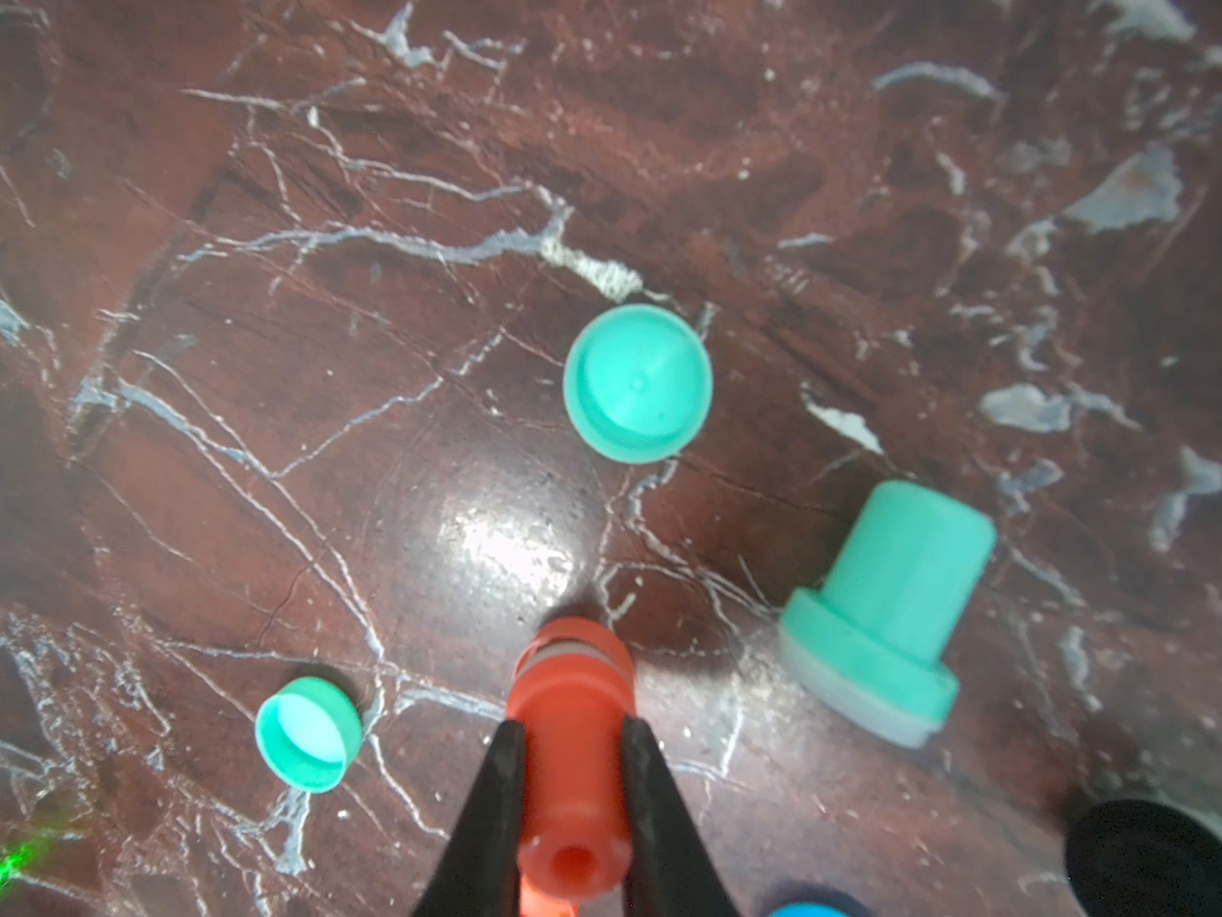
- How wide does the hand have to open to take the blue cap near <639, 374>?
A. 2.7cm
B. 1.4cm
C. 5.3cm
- A. 2.7cm
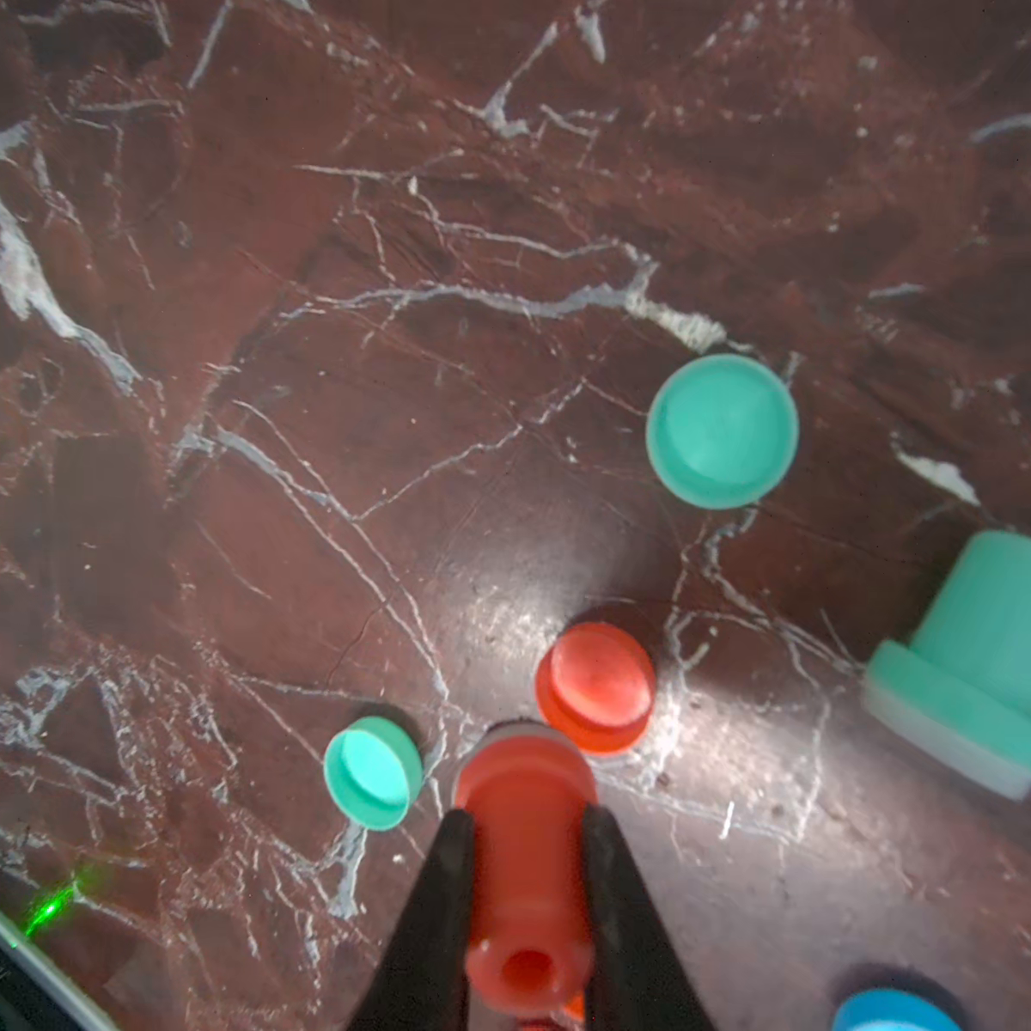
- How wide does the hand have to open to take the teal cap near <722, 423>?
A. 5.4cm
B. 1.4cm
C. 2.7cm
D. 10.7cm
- C. 2.7cm
